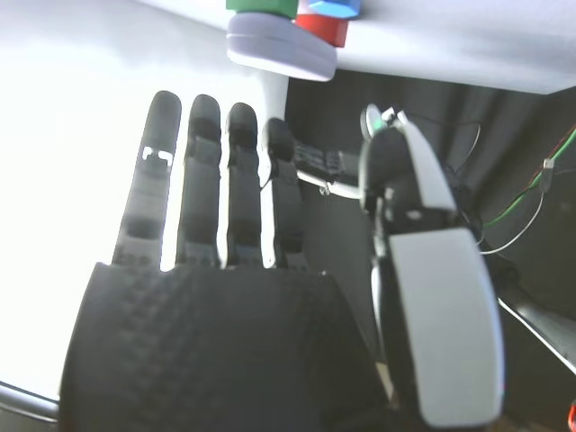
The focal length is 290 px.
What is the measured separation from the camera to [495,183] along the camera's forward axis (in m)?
0.797

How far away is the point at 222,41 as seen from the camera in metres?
0.547

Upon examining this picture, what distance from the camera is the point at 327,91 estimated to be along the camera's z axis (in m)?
0.864

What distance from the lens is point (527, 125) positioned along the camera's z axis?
748mm

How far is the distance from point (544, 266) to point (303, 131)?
82.7 cm

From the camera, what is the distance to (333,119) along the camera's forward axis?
2.854 ft

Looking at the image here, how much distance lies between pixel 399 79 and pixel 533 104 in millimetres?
365

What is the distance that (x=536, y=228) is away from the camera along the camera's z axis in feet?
2.619

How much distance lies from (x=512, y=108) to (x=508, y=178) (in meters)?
0.191

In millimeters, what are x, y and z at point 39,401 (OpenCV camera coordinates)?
(-327, 222, 349)

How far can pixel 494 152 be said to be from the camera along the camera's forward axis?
782 millimetres

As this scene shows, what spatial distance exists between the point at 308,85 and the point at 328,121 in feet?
0.424

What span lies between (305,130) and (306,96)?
100mm

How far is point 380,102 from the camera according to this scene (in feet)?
2.730

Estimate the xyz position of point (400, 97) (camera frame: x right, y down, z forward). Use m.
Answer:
(0.320, -0.389, 0.816)

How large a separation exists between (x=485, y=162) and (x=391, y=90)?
339mm

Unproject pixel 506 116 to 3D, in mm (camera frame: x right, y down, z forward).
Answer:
(597, -318, 756)

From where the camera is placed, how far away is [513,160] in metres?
0.774
